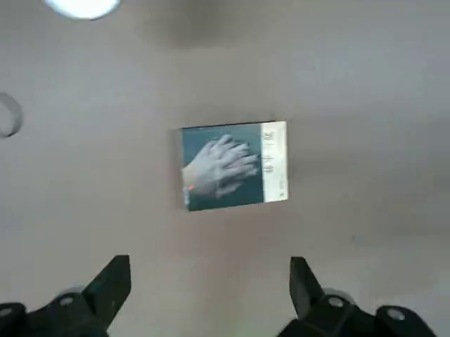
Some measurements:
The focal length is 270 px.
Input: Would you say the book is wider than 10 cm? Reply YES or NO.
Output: YES
